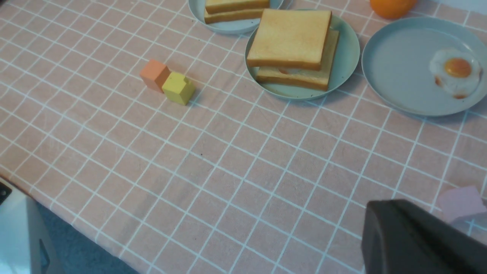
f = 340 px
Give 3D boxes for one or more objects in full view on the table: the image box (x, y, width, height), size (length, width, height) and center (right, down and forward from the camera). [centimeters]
- yellow block: [162, 72, 33, 33]; [3.8, 3.7, 3.7]; [-10.5, -7.6, 57.3] cm
- orange block: [140, 59, 31, 33]; [4.0, 3.8, 3.9]; [-14.5, -10.0, 59.2] cm

